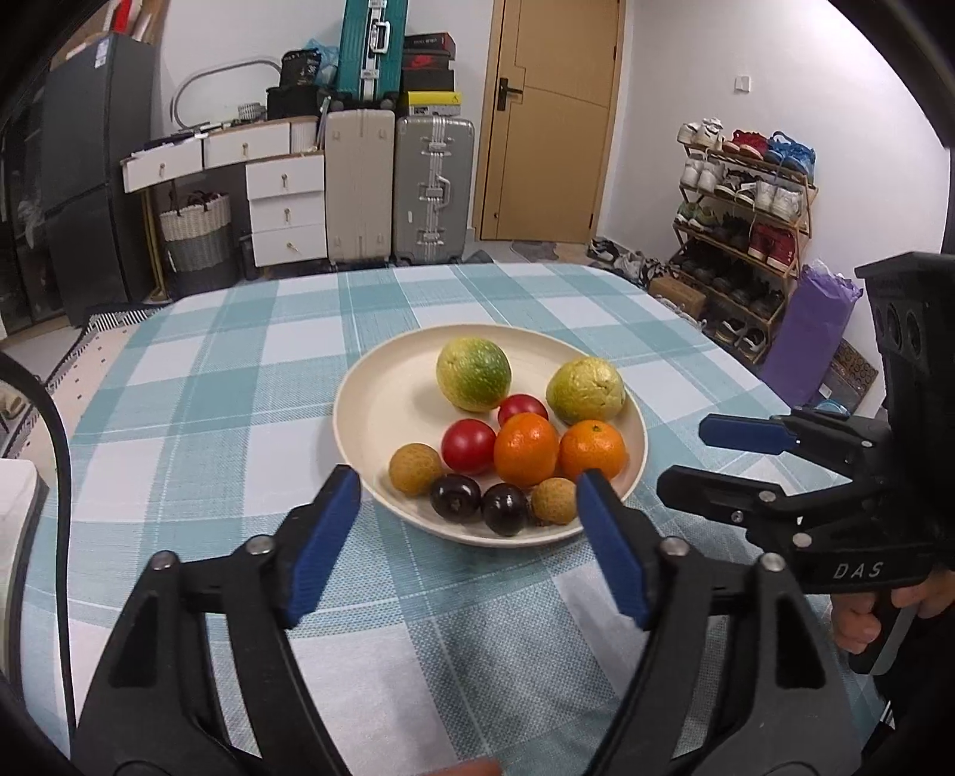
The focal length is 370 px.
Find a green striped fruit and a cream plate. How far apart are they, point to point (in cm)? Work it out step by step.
Green striped fruit: at (472, 365), depth ≈ 22.3 cm
Cream plate: at (389, 402), depth ≈ 24.7 cm
Gap across the image ≈ 6.2 cm
Depth gap = 24.7 − 22.3 = 2.4 cm
Straight-line distance = √(gap across the image² + depth gap²) = √(6.2² + 2.4²) = 6.6 cm
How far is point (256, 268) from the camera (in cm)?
145.0
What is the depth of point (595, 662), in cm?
12.1
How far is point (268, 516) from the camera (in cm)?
16.9
